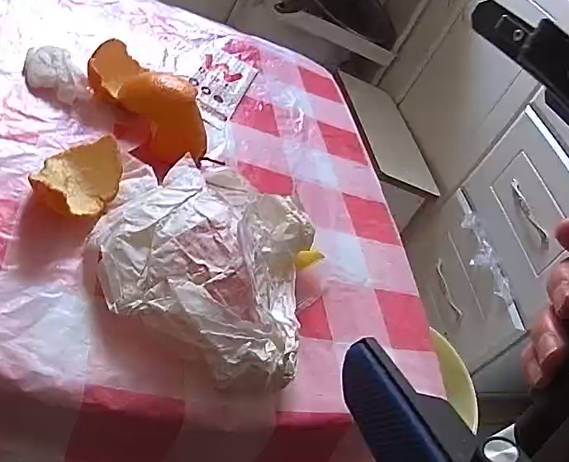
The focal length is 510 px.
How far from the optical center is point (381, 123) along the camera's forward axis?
1103mm

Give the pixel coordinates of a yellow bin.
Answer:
[457,391]

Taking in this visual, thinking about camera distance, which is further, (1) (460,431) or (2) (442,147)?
(2) (442,147)

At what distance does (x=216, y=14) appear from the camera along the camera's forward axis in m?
1.316

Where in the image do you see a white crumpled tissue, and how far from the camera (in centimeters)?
[50,71], 36.4 centimeters

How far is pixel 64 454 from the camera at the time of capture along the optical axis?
23.4 centimetres

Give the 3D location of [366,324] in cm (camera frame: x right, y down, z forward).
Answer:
(6.4, 7.0, 37.9)

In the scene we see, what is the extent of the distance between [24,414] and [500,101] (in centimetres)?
97.5

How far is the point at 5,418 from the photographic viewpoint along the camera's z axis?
0.703ft

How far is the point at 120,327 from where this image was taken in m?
0.268

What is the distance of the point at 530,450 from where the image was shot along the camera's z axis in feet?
0.648

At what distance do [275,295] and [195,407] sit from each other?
85 millimetres

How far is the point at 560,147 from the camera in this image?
2.592ft

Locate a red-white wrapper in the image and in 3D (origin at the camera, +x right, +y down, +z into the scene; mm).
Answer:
(226,73), at (-57, -166, 519)

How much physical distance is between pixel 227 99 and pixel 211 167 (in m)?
0.121

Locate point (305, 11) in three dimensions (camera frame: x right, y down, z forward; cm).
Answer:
(7.1, -49.7, 110.4)

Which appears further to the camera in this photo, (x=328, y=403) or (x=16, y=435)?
(x=328, y=403)

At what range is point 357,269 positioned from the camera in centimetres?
42.0

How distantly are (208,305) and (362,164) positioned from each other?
326 millimetres

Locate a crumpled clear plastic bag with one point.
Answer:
[206,275]

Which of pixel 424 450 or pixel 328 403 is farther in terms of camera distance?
pixel 328 403
